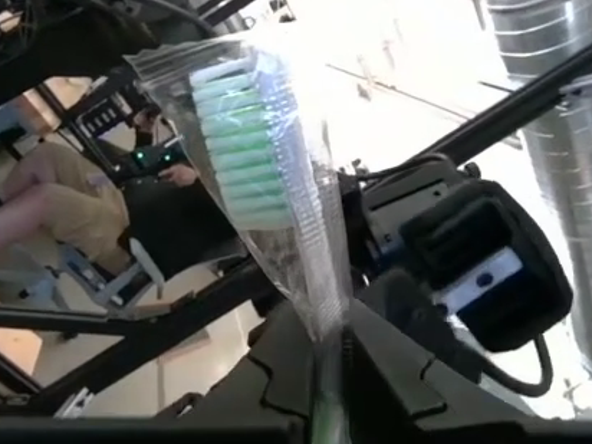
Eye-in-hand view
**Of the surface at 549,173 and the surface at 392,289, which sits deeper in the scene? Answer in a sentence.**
Of the surface at 549,173 and the surface at 392,289, the one sitting further away is the surface at 549,173.

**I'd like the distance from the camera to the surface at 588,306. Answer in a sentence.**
In this image, the depth of the surface at 588,306 is roughly 2.96 meters.

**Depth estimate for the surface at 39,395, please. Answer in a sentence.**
The range from the camera to the surface at 39,395 is 0.59 meters.

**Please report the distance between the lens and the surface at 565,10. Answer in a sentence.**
Judging by eye, the surface at 565,10 is 2.11 meters from the camera.

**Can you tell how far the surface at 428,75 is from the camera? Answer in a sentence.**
The depth of the surface at 428,75 is 3.48 meters.

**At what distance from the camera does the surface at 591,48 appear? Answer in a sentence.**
The depth at the surface at 591,48 is 0.56 meters.

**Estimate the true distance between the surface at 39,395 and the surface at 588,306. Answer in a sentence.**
The vector from the surface at 39,395 to the surface at 588,306 has a length of 3.23 meters.

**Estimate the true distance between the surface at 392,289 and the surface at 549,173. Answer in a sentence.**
A straight line from the surface at 392,289 to the surface at 549,173 would be 2.75 meters long.

